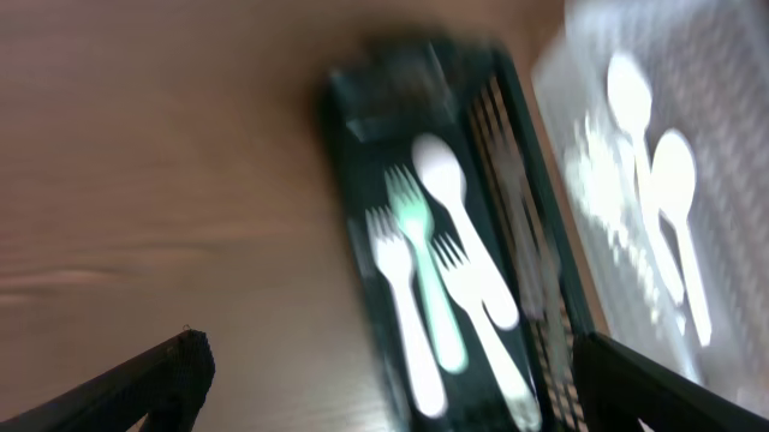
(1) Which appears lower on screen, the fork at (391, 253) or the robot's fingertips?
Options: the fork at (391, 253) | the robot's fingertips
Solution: the robot's fingertips
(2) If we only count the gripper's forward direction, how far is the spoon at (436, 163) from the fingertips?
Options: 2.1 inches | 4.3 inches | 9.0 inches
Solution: 9.0 inches
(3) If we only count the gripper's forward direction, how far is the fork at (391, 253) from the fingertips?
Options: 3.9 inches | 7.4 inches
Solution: 7.4 inches
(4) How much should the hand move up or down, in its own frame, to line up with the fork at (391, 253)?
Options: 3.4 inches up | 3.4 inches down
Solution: 3.4 inches down
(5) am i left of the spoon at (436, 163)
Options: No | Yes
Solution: Yes
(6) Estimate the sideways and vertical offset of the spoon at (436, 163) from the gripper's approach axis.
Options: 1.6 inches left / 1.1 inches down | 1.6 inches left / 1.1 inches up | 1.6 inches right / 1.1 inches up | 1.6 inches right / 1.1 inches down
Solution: 1.6 inches right / 1.1 inches down
